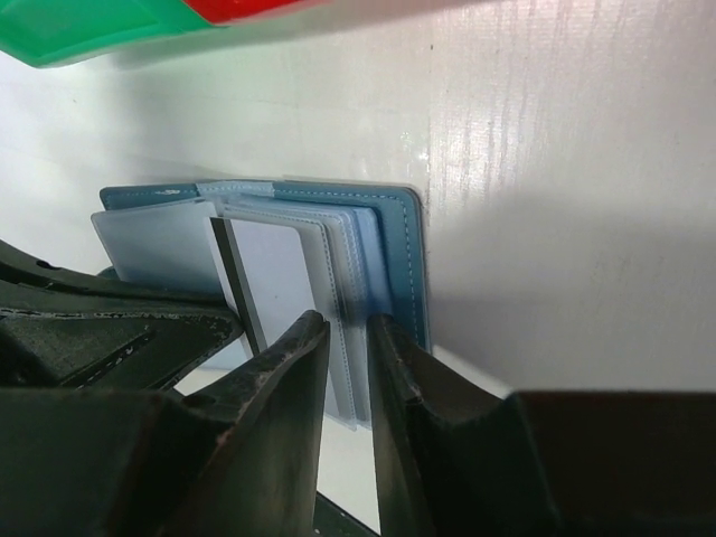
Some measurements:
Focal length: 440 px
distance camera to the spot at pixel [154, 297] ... 7.5 inches
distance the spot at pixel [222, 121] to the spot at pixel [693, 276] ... 6.1 inches
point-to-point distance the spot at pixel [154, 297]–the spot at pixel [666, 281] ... 7.2 inches
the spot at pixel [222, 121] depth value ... 6.6 inches
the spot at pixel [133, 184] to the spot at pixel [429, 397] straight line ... 8.5 inches
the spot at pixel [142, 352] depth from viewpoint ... 7.2 inches
